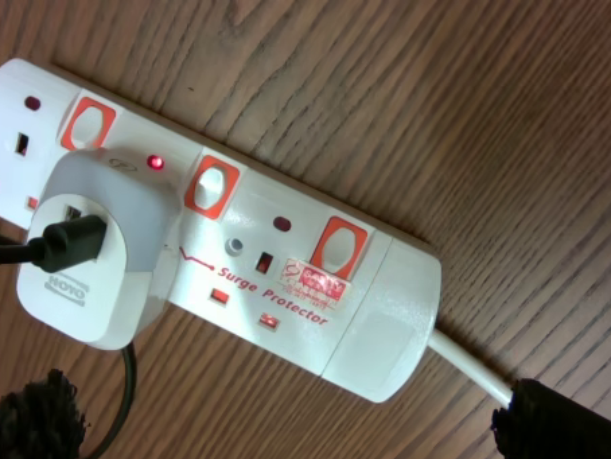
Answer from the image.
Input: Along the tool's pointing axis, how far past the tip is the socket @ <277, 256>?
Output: around 7.9 centimetres
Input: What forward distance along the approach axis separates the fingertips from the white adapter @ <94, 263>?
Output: around 5.6 centimetres
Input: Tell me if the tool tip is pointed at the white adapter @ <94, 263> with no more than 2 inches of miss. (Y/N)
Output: N
